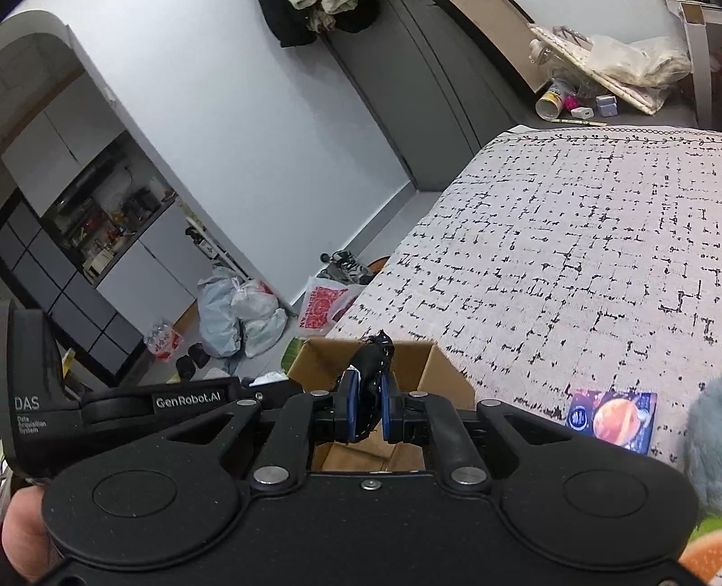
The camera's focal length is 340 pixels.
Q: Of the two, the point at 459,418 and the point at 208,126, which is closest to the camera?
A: The point at 459,418.
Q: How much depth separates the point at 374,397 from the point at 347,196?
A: 139.6 cm.
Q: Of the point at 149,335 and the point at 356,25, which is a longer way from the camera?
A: The point at 149,335.
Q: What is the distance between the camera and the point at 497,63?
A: 61.6 cm.
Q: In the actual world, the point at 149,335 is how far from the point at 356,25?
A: 225.6 cm.
